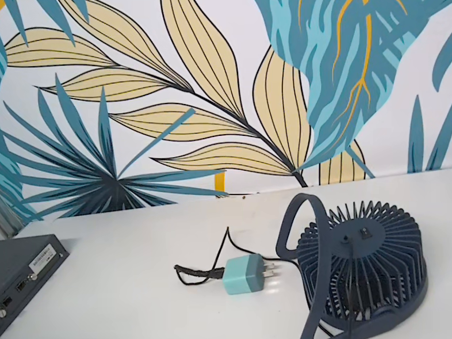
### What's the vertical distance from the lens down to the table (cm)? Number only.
31.8

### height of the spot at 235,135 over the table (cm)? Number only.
8.9

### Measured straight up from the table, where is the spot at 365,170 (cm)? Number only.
0.0

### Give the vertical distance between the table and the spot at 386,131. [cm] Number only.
5.3

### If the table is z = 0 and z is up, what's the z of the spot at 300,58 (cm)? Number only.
17.6

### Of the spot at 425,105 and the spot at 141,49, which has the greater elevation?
spot at 141,49

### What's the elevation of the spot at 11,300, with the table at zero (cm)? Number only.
2.5

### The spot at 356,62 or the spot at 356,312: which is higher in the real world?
spot at 356,62

